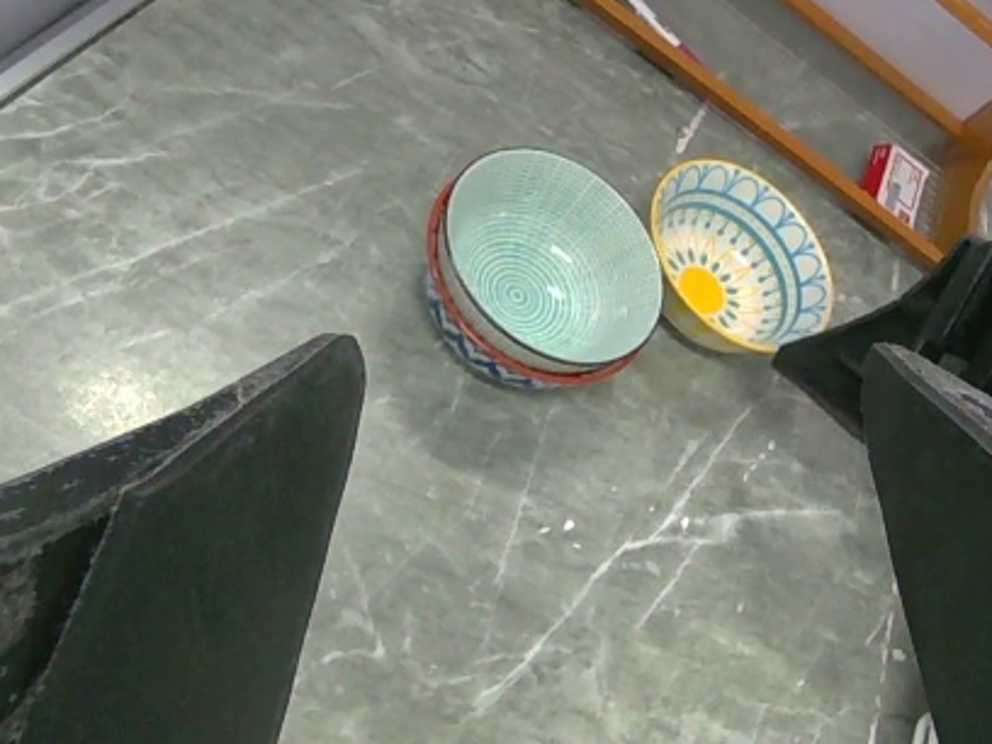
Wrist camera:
Which half of the picture (right or left) would you mask so that the yellow-and-blue patterned ceramic bowl near (747, 268) stays visible? left
Which side of the yellow-and-blue patterned ceramic bowl near (747, 268) do I nudge, right or left, so it ends up farther from the middle of the image? left
